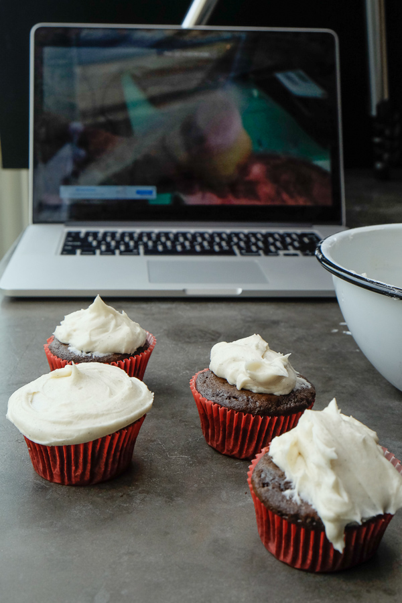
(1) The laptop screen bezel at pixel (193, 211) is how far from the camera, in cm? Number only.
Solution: 97
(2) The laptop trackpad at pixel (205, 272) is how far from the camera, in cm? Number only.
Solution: 85
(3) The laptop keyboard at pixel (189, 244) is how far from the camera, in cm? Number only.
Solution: 90
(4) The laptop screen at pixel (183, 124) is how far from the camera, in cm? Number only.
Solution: 98
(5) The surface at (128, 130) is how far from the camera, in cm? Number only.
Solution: 97
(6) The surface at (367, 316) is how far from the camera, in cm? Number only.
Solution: 64
